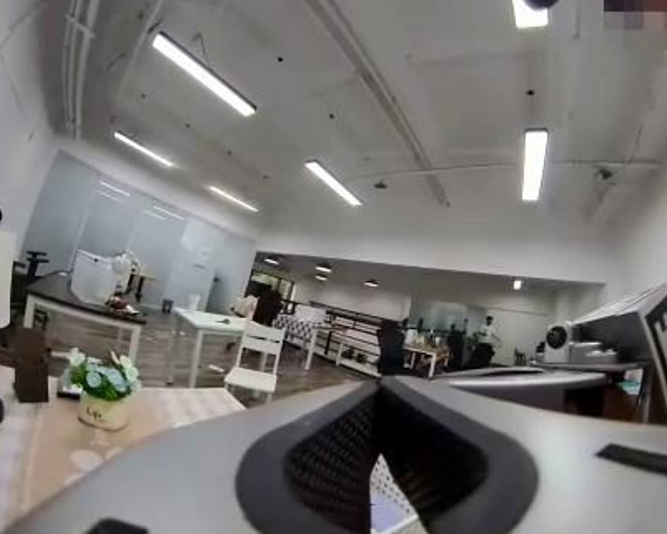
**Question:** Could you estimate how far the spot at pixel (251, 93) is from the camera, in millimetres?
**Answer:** About 3042 millimetres from the camera.

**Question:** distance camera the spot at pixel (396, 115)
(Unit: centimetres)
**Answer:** Maybe 251.6 centimetres.

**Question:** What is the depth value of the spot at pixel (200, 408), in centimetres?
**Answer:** I'd say 71.9 centimetres.

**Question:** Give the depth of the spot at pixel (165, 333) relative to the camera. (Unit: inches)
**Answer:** It's about 147.4 inches away.

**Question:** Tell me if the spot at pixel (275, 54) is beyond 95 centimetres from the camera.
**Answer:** Yes

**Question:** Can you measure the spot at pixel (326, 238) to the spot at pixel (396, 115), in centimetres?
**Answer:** About 337.5 centimetres.

